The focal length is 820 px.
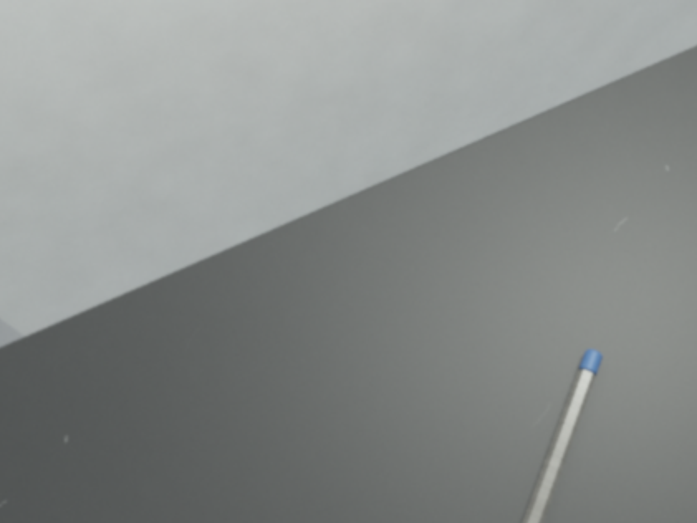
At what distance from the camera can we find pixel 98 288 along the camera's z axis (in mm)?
1059

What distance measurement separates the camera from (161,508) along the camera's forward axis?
1.135 ft

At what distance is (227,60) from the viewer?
804 mm

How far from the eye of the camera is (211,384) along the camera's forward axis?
36.7 cm

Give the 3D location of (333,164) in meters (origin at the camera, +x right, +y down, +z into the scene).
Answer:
(-0.019, -0.123, 1.037)

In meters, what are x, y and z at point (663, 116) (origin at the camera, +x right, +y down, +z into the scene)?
(0.156, -0.072, 0.399)

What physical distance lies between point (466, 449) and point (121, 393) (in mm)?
155

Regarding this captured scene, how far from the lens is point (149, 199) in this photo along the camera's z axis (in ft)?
3.093

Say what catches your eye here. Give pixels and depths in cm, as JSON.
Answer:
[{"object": "pencil", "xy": [553, 462], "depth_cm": 32.8}]

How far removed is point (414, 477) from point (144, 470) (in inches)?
4.56

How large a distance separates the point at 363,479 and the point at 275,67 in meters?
0.583

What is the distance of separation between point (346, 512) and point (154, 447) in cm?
8.9

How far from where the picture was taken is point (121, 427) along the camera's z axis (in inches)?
14.29

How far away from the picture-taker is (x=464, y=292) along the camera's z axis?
37.2 cm

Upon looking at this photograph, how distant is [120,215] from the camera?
946mm
